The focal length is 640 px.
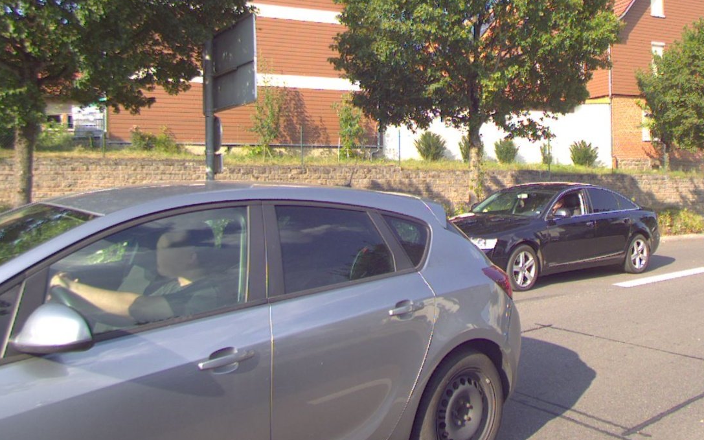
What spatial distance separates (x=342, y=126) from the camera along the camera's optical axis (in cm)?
2452

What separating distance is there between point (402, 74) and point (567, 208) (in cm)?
565

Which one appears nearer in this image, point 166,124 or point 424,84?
point 424,84

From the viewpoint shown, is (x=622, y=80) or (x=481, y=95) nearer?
(x=481, y=95)

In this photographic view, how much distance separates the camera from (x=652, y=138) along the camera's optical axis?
30.4 m

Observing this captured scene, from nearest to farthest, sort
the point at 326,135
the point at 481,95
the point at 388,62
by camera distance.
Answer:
the point at 388,62
the point at 481,95
the point at 326,135

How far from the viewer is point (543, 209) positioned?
9.31m

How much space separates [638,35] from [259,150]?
19248 mm

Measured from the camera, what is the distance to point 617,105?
29.6m

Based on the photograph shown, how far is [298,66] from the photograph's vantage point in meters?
24.7

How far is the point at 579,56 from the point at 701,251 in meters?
4.79

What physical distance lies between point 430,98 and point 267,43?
455 inches

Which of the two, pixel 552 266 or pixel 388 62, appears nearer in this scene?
pixel 552 266

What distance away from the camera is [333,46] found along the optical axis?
15.0m

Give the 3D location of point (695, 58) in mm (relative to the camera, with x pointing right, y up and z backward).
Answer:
(10812, 4870, -19323)

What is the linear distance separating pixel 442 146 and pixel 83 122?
13.3 m

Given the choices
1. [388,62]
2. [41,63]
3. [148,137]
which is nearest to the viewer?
[41,63]

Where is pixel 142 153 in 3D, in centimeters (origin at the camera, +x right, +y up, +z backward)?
(-656, 204, -2060)

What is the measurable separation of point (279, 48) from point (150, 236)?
22974mm

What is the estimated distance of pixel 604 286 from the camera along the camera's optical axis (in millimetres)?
8735

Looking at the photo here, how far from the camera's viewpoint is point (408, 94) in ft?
46.1

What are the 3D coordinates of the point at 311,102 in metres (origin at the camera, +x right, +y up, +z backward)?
(-1.57, 4.38, -24.91)

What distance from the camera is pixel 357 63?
1443 cm
